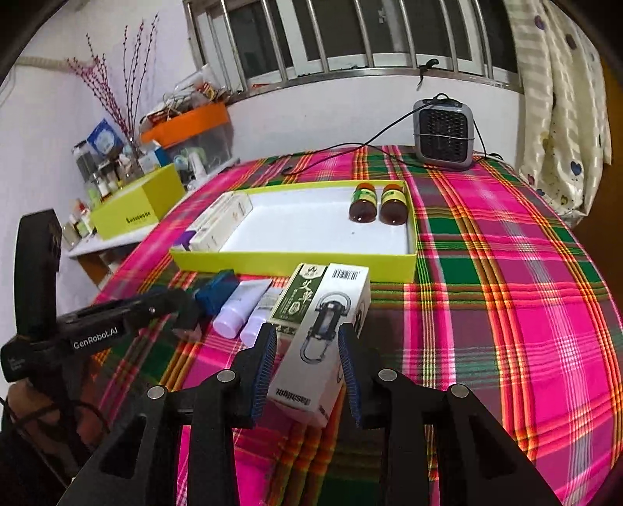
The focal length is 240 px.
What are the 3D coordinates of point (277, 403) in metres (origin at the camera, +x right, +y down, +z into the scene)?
(-0.017, 0.070, 0.111)

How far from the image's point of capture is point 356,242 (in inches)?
10.02

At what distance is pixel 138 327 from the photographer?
0.458ft

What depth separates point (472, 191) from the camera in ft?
0.997

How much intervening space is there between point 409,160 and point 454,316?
1.261 feet

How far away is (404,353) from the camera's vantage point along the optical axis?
15.6 centimetres

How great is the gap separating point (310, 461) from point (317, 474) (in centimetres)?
1.1

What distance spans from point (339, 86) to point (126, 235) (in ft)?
2.446

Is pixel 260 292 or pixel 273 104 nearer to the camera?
pixel 260 292

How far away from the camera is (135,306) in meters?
0.141

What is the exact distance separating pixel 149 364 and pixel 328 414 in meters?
0.181

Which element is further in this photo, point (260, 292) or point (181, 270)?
point (181, 270)

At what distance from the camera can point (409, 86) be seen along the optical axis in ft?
1.757

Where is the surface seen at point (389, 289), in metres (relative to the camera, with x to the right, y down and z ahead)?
(0.069, 0.018, 0.203)

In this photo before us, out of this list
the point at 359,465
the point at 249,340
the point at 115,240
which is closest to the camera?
the point at 359,465

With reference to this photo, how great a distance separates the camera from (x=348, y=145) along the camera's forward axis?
2.324 feet

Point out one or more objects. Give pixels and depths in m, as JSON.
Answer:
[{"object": "white box", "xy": [323, 343], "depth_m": 0.131}]

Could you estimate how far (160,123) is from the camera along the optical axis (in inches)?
21.07
